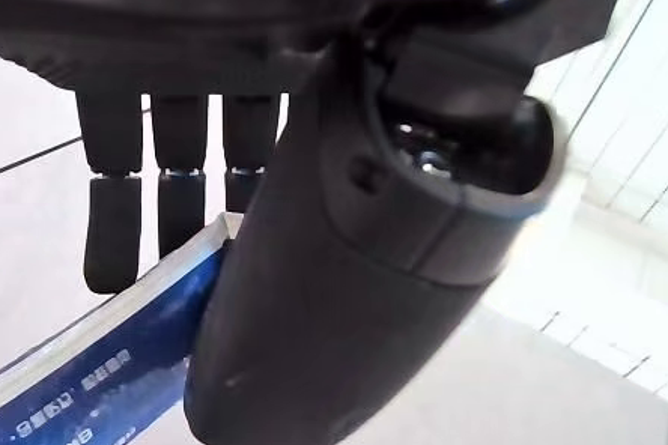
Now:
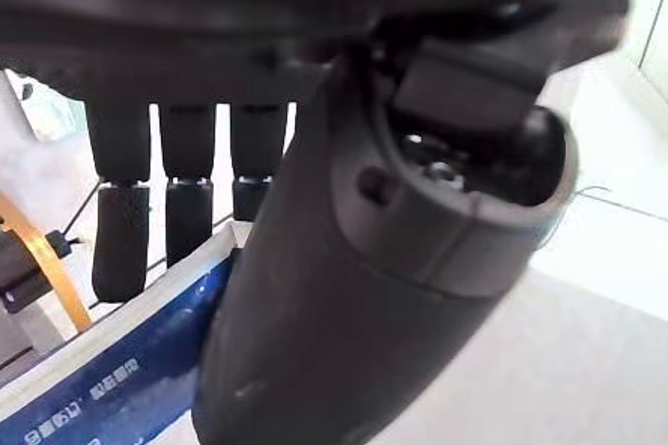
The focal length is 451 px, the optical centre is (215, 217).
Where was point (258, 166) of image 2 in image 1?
moved
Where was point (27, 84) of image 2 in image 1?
moved
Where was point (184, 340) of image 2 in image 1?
on the gripper
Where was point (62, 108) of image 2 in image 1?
moved
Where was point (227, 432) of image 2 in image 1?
on the gripper
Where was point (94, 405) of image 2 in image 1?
on the gripper
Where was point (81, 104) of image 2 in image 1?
moved
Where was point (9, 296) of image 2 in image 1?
moved
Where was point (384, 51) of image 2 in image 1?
on the gripper
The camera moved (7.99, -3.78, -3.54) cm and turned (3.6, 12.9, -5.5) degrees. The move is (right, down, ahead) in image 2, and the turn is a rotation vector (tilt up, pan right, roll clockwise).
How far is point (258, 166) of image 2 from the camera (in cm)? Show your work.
In image 1: it moved, so can't triangulate
Estimated depth ≈ 13.3 cm
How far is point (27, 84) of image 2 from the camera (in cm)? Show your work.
In image 1: it moved, so can't triangulate
Estimated depth ≈ 4.9 cm
